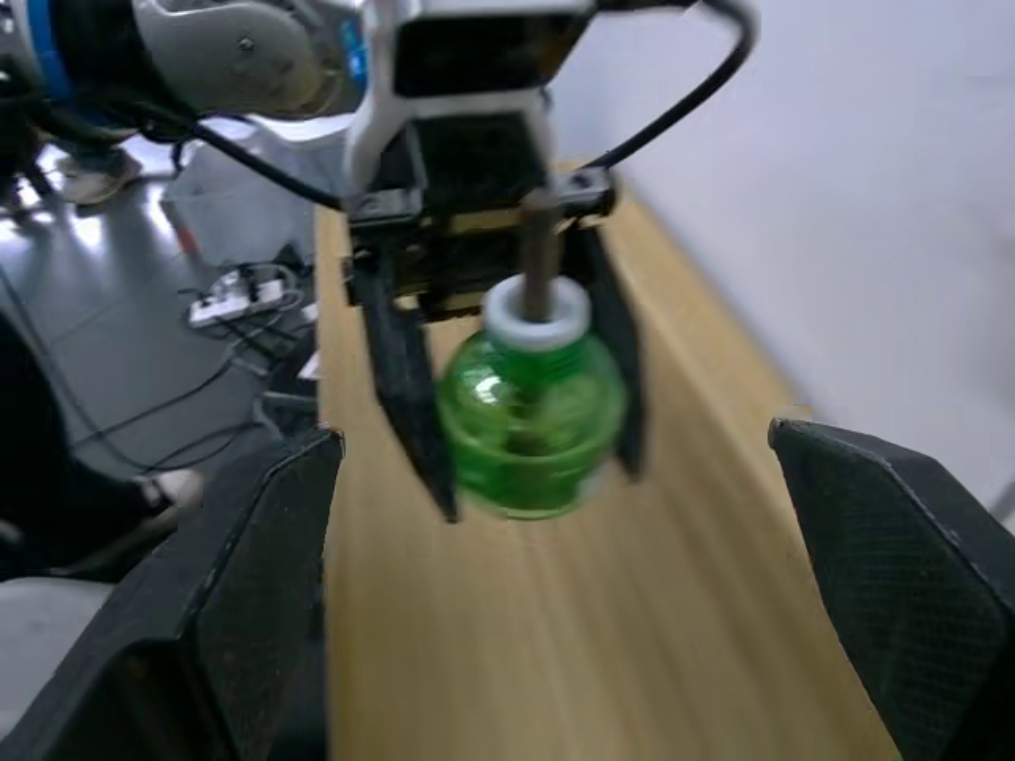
Input: For a two-finger grasp, how wide is the green translucent liquid bottle at 530,395? In m, please.
Output: 0.043 m
Input: What distance is the shoe at 175,492 from the camera at? In m, please.
Output: 1.063 m
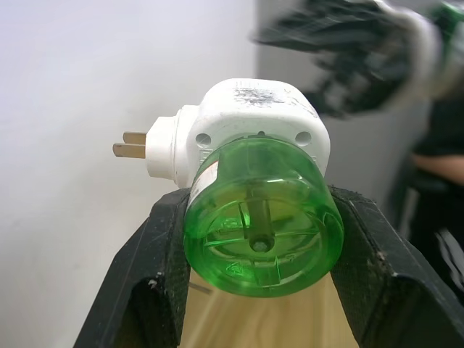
Input: What distance is the green translucent liquid bottle at 263,237 from the camera at? In m, please.
Output: 0.072 m
